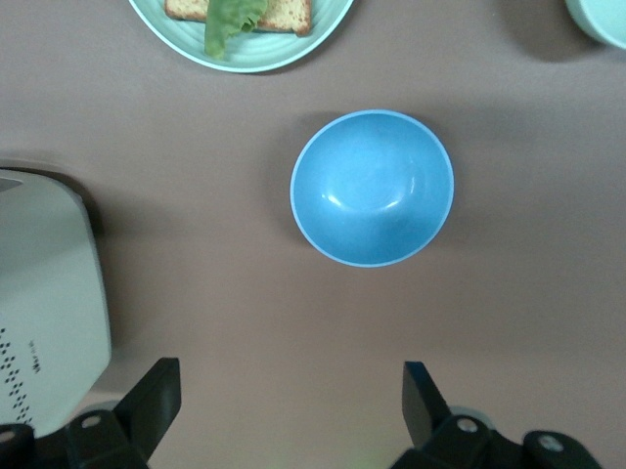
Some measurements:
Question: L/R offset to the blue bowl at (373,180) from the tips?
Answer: right: 6 cm

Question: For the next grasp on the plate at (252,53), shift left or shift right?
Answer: left

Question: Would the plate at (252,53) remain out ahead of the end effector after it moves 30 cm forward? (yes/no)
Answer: no

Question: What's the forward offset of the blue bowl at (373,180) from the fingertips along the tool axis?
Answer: 21 cm

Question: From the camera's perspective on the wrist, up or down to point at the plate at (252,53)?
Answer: up

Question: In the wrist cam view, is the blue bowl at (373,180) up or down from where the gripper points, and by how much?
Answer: up: 10 cm

